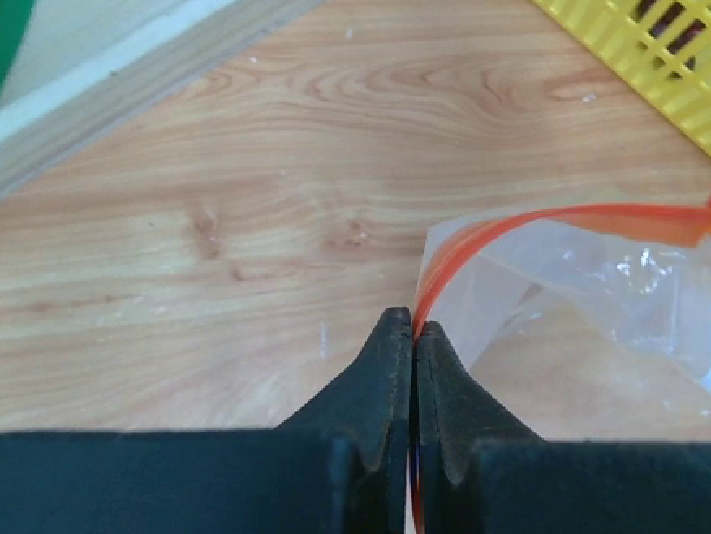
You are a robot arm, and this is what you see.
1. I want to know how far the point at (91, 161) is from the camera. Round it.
40 cm
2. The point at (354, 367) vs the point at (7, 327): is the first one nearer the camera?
Yes
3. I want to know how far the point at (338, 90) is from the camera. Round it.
41 cm
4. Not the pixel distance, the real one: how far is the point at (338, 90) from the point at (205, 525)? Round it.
40 cm
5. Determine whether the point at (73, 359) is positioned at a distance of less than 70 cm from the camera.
Yes
